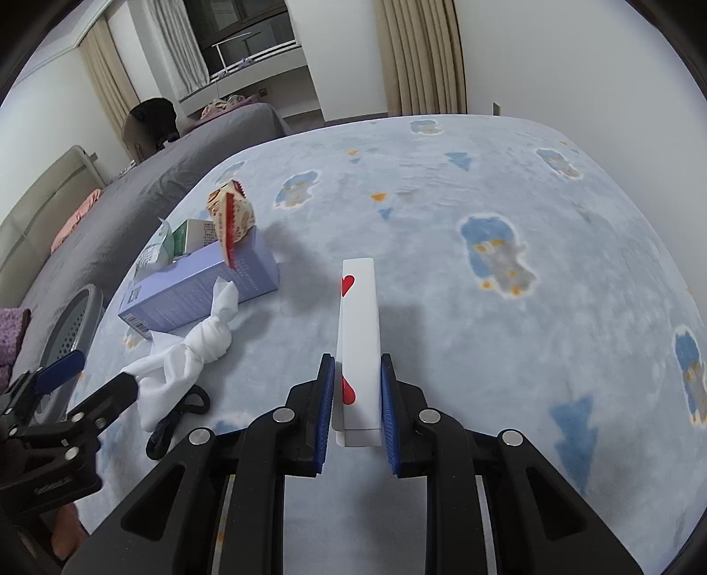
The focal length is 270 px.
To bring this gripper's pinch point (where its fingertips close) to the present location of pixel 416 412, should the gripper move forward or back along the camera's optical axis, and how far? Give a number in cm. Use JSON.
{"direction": "back", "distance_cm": 4.6}

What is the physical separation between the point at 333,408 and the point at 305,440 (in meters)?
0.034

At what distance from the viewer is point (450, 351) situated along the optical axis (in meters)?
0.146

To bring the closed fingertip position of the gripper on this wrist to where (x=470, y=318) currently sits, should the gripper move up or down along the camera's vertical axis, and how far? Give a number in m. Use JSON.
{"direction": "up", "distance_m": 0.026}

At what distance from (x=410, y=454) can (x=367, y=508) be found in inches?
2.74

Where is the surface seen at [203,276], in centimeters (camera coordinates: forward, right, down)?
(17.6, -11.0, -1.9)

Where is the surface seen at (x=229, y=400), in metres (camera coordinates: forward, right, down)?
(0.155, -0.081, 0.064)

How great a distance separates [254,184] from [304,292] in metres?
0.243

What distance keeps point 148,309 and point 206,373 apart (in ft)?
0.263

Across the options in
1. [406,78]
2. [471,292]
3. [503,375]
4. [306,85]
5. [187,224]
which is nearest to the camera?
[503,375]

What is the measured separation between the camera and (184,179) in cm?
64.0

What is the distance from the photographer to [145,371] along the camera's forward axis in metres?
0.153

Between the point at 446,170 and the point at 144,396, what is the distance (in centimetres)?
34.5

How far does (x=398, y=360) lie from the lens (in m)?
0.150

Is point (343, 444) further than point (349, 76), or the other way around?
point (349, 76)

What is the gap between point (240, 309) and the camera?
0.201 metres

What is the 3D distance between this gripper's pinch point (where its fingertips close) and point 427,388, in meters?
0.040

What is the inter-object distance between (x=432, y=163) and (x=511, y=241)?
0.150 m

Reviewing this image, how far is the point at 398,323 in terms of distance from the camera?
16.5 cm

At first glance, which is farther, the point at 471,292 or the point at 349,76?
the point at 349,76

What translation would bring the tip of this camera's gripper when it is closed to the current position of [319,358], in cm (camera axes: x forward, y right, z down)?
(3.2, -2.2, -0.2)

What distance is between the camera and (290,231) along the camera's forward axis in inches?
9.76

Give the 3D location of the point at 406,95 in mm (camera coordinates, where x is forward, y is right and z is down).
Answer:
(1392, 342, -1358)

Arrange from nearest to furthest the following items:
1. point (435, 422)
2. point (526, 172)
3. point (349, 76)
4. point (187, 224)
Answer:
point (435, 422)
point (187, 224)
point (526, 172)
point (349, 76)

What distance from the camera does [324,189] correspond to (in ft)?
0.927

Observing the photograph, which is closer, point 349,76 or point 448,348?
point 448,348

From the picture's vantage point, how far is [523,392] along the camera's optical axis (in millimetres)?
120
